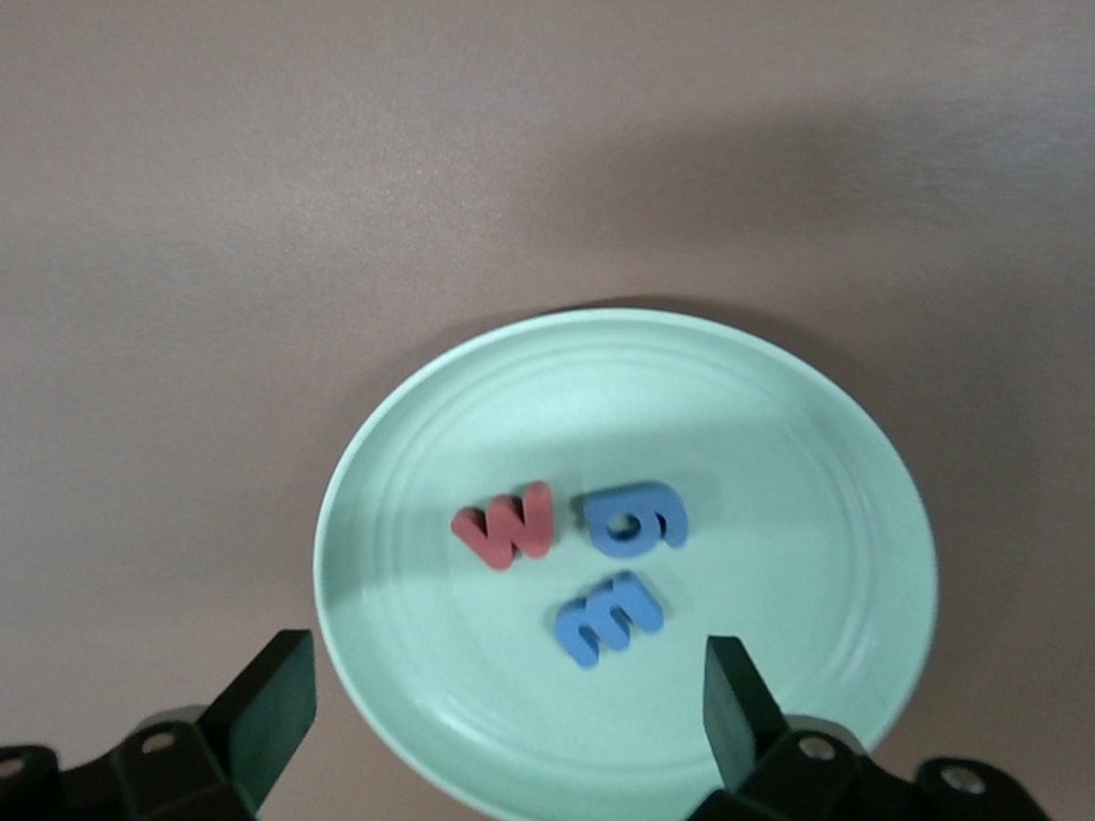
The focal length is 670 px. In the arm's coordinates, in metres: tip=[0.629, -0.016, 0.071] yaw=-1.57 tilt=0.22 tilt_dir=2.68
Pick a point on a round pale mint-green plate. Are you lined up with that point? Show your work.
Round pale mint-green plate: pixel (808, 560)
Where the gripper would land: (540, 548)
Gap right in the picture ≈ 0.090 m
Gap up in the picture ≈ -0.004 m
Picture right, in the arm's axes = (cos(yaw), sin(yaw)) = (cos(-1.57), sin(-1.57)) = (0.001, -1.000)
Picture up, in the arm's axes = (-sin(yaw), cos(yaw)) = (1.000, 0.001)
Move = gap right * picture right + gap up * picture up = 0.090 * (0.001, -1.000) + (-0.004) * (1.000, 0.001) = (-0.004, -0.090) m
Goal = tip + move = (0.629, -0.016) + (-0.004, -0.090) = (0.625, -0.106) m
Distance to move = sqrt((-0.004)^2 + (-0.090)^2) = 0.090 m
Lined up (within 0.02 m)? 0.090 >= 0.02, so no
